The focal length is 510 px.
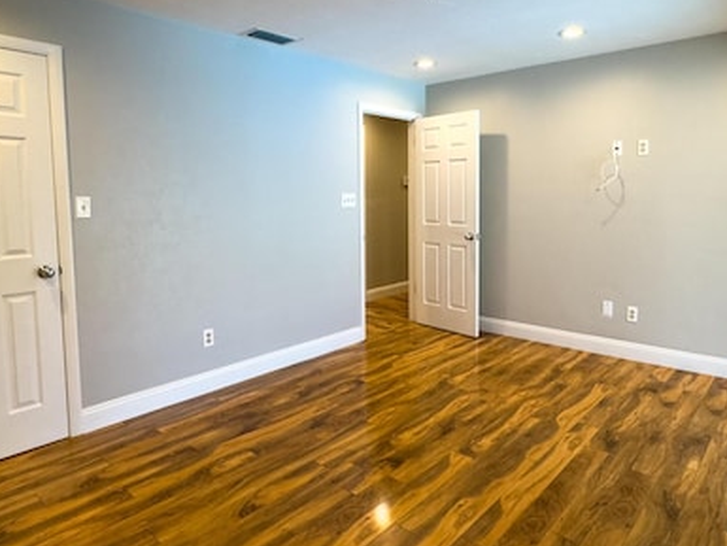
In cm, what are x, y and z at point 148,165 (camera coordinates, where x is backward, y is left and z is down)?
(-314, 127, -66)

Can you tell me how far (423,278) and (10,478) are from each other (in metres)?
3.39

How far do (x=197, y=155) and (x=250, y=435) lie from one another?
1.74 metres

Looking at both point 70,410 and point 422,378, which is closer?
point 70,410

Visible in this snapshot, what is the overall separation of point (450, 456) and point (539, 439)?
0.51 meters

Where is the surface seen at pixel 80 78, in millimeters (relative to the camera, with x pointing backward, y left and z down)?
(-2816, 1503, -1058)

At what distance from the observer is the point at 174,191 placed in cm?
327

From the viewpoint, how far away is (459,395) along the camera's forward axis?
3.31 metres

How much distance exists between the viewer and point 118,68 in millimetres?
2940

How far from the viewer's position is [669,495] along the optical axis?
7.13ft

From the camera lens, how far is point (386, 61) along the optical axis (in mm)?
4025

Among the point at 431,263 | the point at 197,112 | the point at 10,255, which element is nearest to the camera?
the point at 10,255

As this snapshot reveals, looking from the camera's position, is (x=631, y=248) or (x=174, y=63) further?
(x=631, y=248)

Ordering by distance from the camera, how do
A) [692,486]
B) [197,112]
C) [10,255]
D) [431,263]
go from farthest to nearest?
1. [431,263]
2. [197,112]
3. [10,255]
4. [692,486]

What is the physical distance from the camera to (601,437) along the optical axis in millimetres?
2697

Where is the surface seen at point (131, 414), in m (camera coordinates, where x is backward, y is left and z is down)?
(-3.22, 1.34, 0.81)

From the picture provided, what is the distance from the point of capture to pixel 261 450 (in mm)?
2766

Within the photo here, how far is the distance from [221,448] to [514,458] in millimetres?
1496

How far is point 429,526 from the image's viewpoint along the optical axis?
82.0 inches

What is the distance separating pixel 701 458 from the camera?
245cm

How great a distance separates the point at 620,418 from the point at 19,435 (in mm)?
3221

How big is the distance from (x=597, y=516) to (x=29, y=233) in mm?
2977
